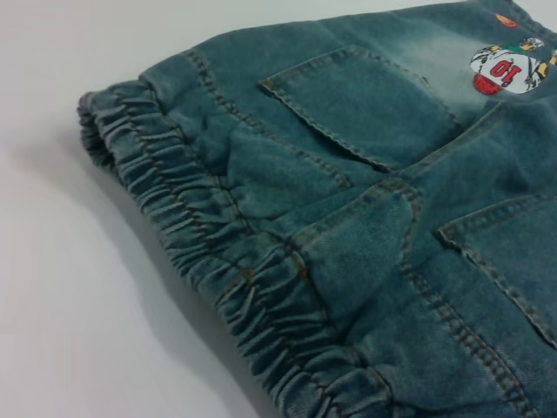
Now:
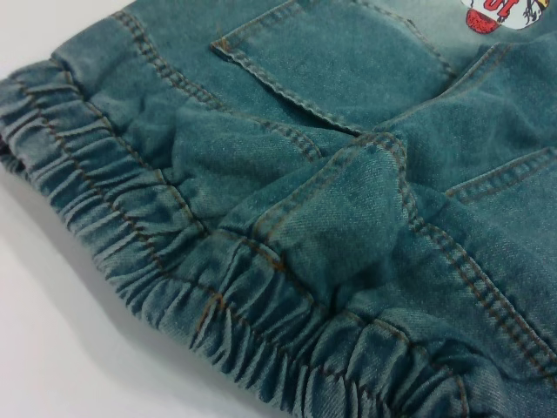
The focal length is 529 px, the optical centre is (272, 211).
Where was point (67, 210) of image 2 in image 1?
[142, 196]
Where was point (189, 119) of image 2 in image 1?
[240, 141]
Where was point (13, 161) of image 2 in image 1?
[101, 156]
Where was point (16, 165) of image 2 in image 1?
[103, 159]
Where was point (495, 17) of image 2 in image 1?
[499, 82]
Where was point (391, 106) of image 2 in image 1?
[404, 144]
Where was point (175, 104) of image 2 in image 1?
[228, 126]
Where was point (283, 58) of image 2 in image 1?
[317, 99]
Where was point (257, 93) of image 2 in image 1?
[294, 124]
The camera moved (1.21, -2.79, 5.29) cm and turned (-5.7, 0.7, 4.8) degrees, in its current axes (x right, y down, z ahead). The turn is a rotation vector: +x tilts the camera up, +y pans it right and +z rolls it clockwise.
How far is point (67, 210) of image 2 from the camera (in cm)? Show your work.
Match in image 1: (142, 196)
Lens distortion: small
Without the rotation = (142, 196) rotated by (5.7, -0.7, -4.8) degrees = (131, 154)
Parallax in x = 131 - 67 = 64 px
Pixels from centre = 131 - 272 = -141 px
Depth = (focal length * move right - pixels from centre * move ahead) / parallax = (529 * 1.21 - (-141) * 5.29) / 64 = (640.09 - (-745.89)) / 64 = 1385.98 / 64 = 21.7 cm
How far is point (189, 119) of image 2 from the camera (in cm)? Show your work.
Match in image 1: (240, 141)
Lens distortion: small
Without the rotation = (240, 141) rotated by (5.7, -0.7, -4.8) degrees = (225, 90)
Parallax in x = 225 - 189 = 36 px
Pixels from centre = 225 - 272 = -47 px
Depth = (focal length * move right - pixels from centre * move ahead) / parallax = (529 * 1.21 - (-47) * 5.29) / 36 = (640.09 - (-248.63)) / 36 = 888.72 / 36 = 24.7 cm
